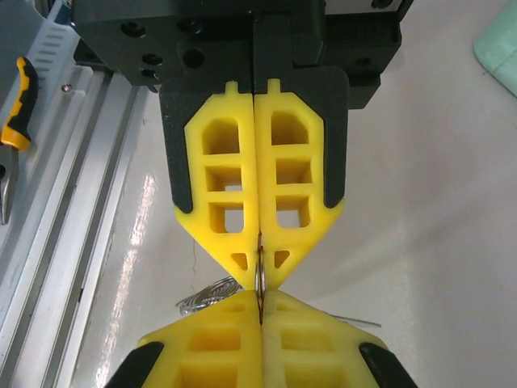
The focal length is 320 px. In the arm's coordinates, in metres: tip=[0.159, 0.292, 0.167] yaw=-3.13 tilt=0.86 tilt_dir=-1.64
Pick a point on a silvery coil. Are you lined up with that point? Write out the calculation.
Silvery coil: at (207, 293)
Going straight down, the gripper lands at: (241, 318)
Error right in the image ≈ -0.026 m
Error up in the image ≈ 0.017 m
Image right, in the arm's axes = (cos(yaw), sin(yaw)) = (cos(-3.13), sin(-3.13)) = (-1.000, -0.012)
Image up, in the arm's axes = (-sin(yaw), cos(yaw)) = (0.012, -1.000)
Move = error right × image right + error up × image up = -0.026 × (-1.000, -0.012) + 0.017 × (0.012, -1.000) = (0.026, -0.017) m
Goal = tip + move = (0.159, 0.292) + (0.026, -0.017) = (0.185, 0.275) m
Distance to move = √(0.026² + (-0.017)²) = 0.031 m
Lined up (within 0.02 m)? 0.031 ≥ 0.02, so no
